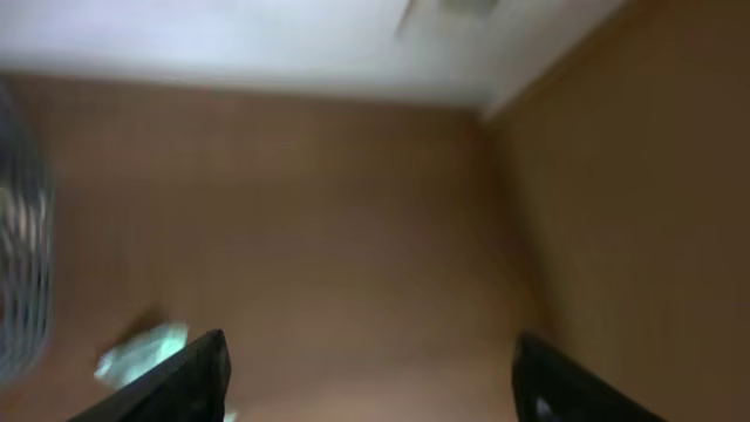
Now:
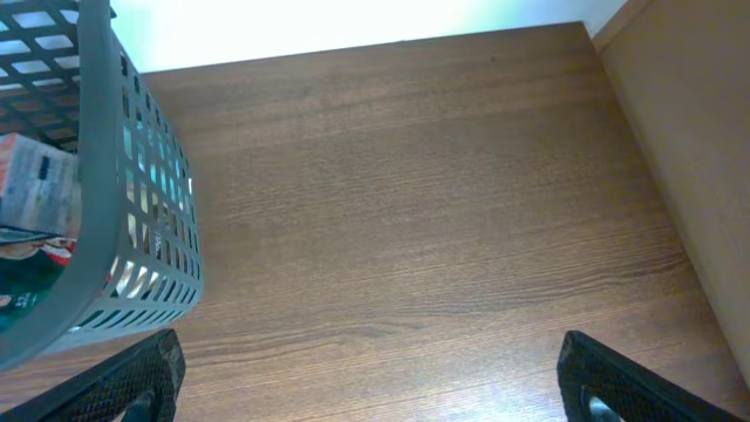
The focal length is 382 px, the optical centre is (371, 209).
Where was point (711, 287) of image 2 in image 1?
[571, 350]
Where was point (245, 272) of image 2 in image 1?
[109, 320]
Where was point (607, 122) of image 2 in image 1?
[499, 194]
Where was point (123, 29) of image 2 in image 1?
out of view
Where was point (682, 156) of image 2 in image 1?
[555, 232]
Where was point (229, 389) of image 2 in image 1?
out of view
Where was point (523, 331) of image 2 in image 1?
[415, 392]
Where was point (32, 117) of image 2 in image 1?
out of view
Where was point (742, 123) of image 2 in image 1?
[598, 212]
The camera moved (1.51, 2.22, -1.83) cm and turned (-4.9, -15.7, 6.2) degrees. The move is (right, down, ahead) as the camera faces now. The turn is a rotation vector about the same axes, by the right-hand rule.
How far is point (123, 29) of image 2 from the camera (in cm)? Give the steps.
Match in image 1: out of view, so can't triangulate
Estimated depth: about 47.7 cm
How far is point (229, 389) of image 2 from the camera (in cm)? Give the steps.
Match in image 1: out of view, so can't triangulate
Estimated depth: about 42.3 cm
